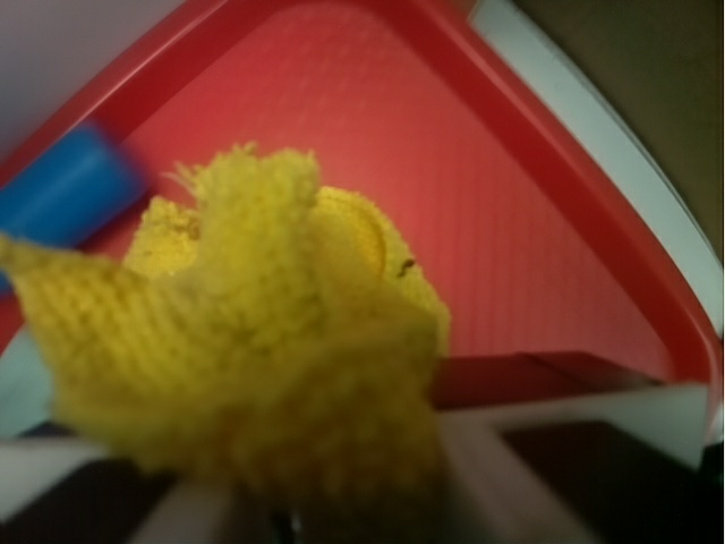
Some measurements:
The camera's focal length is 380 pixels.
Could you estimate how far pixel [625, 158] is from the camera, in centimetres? Estimated at 17.4 centimetres.
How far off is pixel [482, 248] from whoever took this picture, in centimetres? Maybe 16.3 centimetres.
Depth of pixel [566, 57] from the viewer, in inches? Somewhere near 6.8 inches.
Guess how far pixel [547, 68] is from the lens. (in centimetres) Approximately 17.2 centimetres.
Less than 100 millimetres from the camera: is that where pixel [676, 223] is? No.
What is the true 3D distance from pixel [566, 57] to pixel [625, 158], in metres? ~0.058 metres
